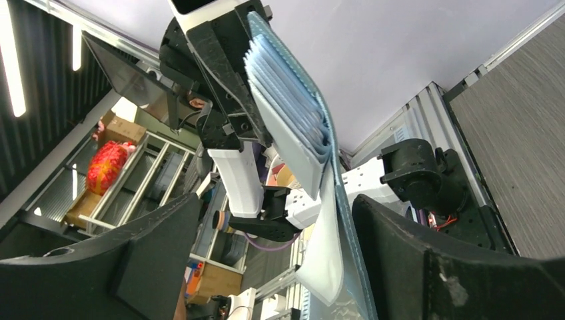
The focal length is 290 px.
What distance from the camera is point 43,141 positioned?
3.304m

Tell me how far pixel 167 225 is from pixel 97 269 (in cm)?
4.1

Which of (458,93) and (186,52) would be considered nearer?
(186,52)

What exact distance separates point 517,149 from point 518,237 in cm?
13.2

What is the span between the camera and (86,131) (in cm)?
382.3

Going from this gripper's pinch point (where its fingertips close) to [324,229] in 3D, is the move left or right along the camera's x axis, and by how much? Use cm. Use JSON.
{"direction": "right", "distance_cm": 2.2}

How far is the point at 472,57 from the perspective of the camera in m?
0.602

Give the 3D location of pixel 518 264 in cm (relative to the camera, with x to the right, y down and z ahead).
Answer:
(4.0, 1.7, 4.7)

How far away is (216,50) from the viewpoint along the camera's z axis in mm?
229

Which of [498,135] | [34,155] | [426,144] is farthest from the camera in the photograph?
[34,155]

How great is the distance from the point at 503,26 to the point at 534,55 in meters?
0.136

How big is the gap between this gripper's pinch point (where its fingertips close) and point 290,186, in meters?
0.737

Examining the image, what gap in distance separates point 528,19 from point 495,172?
0.334 meters

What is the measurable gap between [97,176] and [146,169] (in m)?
0.709

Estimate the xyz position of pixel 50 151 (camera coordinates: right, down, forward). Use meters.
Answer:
(-2.830, -0.156, 3.537)

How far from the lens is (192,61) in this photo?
0.322 metres

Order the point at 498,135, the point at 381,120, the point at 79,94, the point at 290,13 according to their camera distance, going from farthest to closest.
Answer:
1. the point at 79,94
2. the point at 381,120
3. the point at 290,13
4. the point at 498,135

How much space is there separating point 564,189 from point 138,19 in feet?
2.624

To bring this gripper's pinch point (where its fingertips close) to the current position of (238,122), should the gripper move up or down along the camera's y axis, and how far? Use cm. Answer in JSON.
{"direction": "up", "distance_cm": 5.5}

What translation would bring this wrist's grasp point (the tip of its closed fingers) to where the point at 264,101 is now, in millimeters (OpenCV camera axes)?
(-3, -45, -23)

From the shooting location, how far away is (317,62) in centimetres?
65.8

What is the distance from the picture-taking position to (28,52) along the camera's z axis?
2504 mm

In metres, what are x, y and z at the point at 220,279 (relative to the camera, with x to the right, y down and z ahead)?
(-0.697, 1.376, 3.407)

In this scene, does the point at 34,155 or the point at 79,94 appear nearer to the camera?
the point at 34,155

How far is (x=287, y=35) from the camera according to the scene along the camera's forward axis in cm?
62.0

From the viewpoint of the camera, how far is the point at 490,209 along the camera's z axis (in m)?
0.414
